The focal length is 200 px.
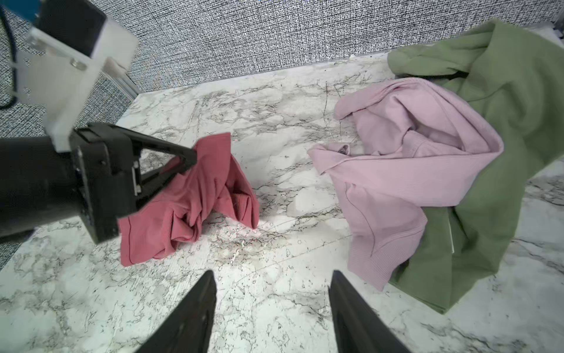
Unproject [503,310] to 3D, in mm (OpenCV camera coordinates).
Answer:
(230, 132, 198)

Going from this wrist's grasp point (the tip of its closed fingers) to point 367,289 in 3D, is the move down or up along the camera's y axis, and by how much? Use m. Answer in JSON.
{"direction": "down", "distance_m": 0.085}

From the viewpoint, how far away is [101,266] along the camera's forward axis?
0.384m

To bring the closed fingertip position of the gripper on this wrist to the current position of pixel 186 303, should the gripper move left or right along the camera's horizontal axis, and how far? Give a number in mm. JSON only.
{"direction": "left", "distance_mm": 31}

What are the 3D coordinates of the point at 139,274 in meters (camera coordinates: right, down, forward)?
(-0.239, 0.173, 0.349)

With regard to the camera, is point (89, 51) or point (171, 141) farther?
point (171, 141)

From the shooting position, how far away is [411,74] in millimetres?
258

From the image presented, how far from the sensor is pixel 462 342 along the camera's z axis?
0.195m

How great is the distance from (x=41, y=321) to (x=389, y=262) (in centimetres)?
59.2

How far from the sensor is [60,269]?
1.355ft

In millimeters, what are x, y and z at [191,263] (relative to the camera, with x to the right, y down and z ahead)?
(-139, 146, 329)

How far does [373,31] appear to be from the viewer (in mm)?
461

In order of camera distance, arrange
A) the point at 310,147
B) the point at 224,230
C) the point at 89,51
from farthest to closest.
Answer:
the point at 310,147
the point at 224,230
the point at 89,51

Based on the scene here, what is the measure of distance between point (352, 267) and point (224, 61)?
602mm

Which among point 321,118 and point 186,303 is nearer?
point 186,303

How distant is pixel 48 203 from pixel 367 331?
180 millimetres

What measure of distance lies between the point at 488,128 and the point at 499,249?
118 millimetres

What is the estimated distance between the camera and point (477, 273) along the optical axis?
204 millimetres

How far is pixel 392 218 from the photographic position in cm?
23.3

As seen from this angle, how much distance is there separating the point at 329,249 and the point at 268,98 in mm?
362

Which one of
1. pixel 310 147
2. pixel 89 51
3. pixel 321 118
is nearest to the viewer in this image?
pixel 89 51

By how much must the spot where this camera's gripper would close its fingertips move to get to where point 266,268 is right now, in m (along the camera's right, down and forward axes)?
(-0.010, 0.084, 0.195)

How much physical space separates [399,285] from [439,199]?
0.098m

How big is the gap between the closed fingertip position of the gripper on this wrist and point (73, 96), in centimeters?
16.0

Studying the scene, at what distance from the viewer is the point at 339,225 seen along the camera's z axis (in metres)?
0.289

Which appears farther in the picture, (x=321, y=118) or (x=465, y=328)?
(x=321, y=118)

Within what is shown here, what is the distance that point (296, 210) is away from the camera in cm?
32.1
